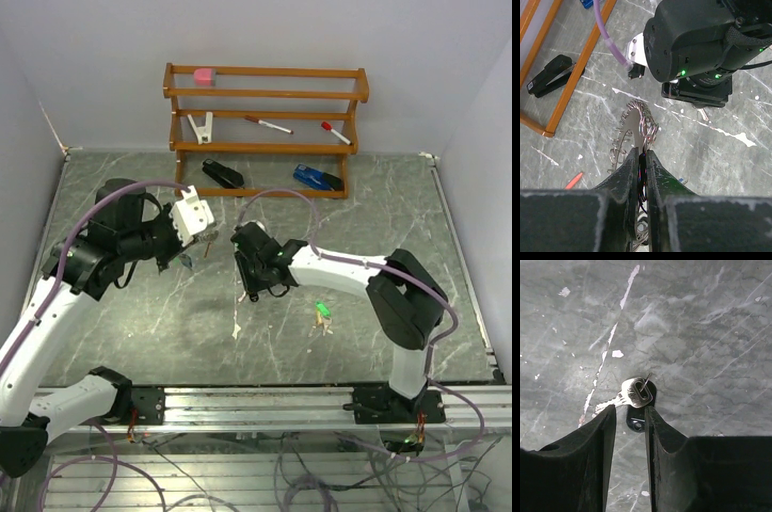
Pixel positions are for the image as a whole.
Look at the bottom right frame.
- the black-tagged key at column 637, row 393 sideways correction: 0.2 cm right
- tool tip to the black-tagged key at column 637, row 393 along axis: 1.9 cm
